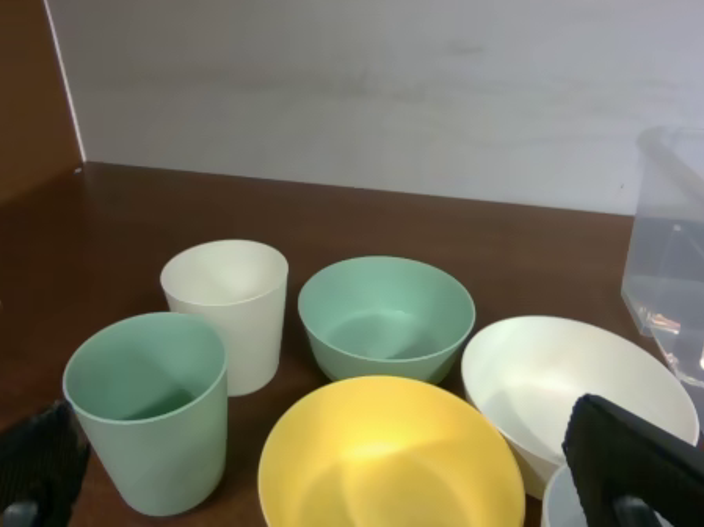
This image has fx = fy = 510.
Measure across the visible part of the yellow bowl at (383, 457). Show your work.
Physical size ≈ 11.9 cm
Edge pixels: (262, 451), (510, 451)
Size in the image = 510 − 262 = 248 px
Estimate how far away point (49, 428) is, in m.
0.084
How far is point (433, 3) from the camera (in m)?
0.531
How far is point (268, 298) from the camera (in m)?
0.303
